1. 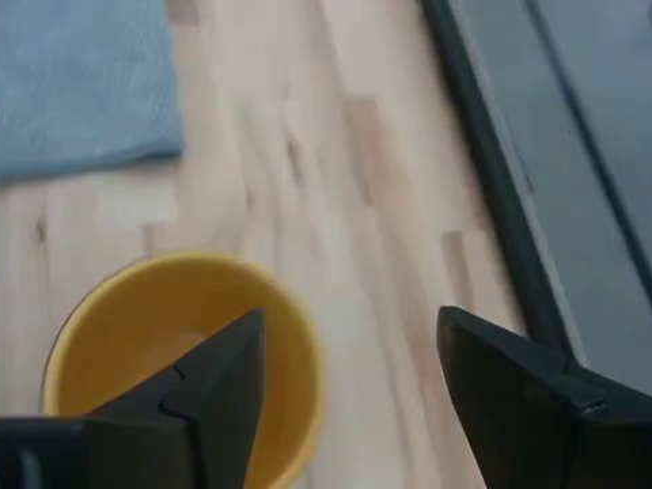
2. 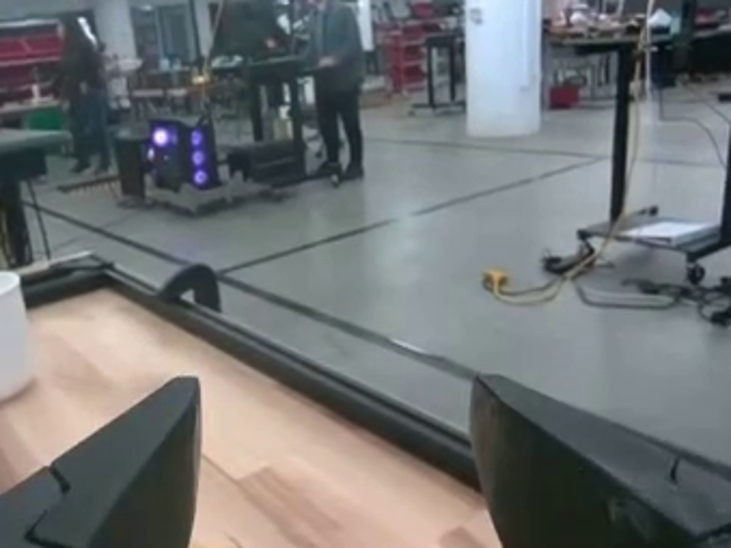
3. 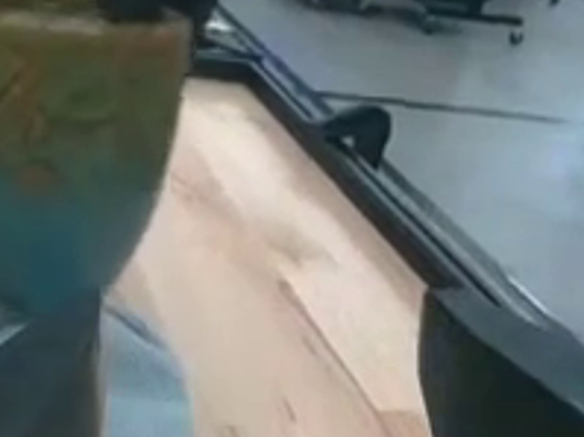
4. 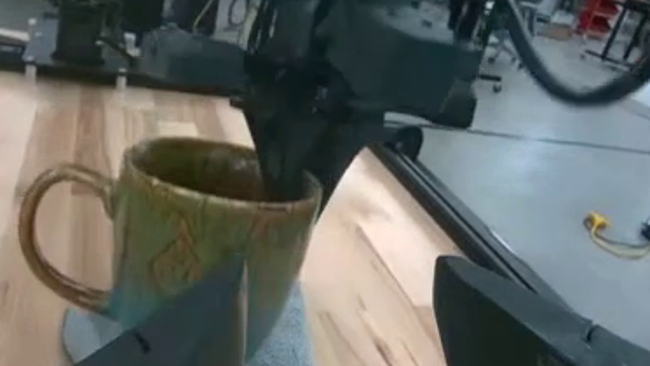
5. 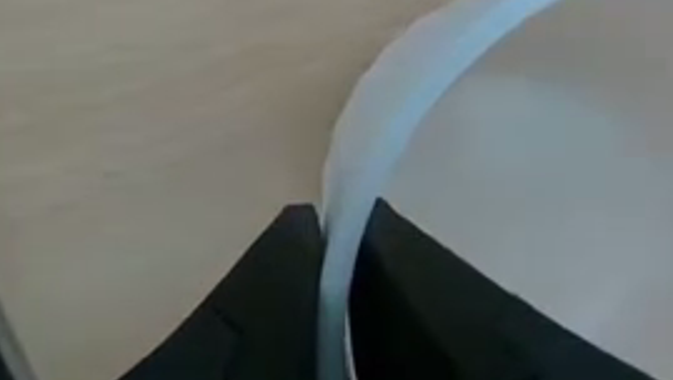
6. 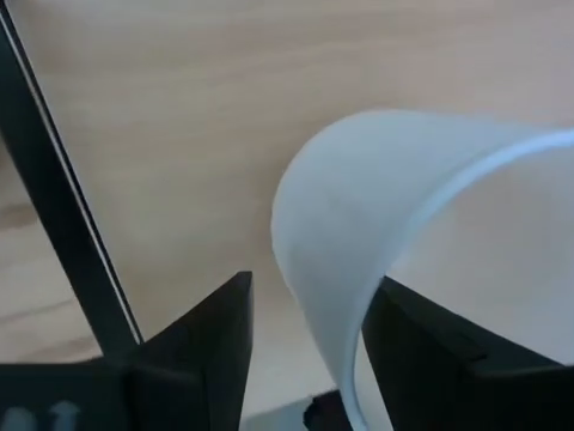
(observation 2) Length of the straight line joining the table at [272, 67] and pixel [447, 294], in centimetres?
253.7
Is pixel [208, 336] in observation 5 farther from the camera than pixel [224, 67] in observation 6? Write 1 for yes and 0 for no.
0
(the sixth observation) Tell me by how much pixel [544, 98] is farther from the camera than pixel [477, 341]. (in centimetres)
11.0
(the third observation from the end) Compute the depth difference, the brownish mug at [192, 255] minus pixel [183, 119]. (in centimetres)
-42.2
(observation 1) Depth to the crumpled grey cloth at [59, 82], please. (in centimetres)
24.6
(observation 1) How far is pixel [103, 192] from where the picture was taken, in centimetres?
25.2
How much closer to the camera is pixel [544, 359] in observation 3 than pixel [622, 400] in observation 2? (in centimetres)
221.4
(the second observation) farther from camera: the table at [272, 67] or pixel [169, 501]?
table at [272, 67]
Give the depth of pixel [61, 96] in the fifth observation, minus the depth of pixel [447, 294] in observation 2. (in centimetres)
-311.1
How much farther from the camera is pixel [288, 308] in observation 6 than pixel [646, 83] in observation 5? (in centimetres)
4.6
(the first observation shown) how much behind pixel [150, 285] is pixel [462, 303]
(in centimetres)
15.3
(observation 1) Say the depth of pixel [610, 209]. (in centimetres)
170.4
